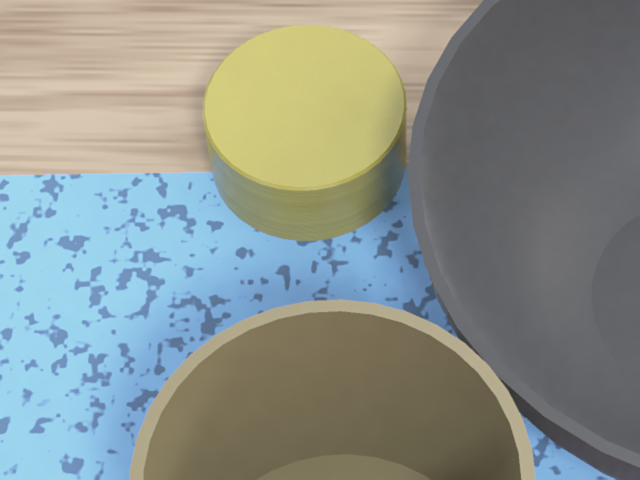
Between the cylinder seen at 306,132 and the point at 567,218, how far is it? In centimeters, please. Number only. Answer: 7.8
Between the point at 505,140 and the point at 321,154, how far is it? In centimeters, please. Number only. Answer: 5.1
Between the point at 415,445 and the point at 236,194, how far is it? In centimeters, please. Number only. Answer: 9.5
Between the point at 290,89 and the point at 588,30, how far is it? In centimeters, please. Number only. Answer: 8.5
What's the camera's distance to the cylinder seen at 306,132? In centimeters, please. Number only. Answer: 47.4
